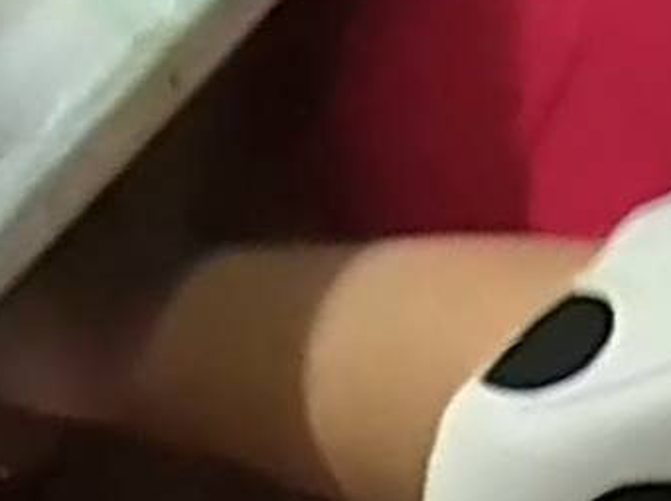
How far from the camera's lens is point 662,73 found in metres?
0.424

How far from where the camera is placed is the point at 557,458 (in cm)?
30.0

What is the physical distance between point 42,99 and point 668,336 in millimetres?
137

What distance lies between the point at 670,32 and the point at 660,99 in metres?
0.019

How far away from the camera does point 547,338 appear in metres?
0.322

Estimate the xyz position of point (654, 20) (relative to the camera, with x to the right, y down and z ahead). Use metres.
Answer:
(0.084, -0.061, 0.427)

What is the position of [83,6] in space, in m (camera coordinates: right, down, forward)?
(-0.056, -0.054, 0.349)

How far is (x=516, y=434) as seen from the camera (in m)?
0.302

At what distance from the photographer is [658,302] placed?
31.8 centimetres

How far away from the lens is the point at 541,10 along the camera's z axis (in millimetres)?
416

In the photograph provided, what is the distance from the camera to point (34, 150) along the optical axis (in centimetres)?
33.3

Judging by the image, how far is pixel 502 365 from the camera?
32.0 cm

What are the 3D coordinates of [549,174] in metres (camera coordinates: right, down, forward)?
(0.055, -0.020, 0.417)

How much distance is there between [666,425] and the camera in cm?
29.5
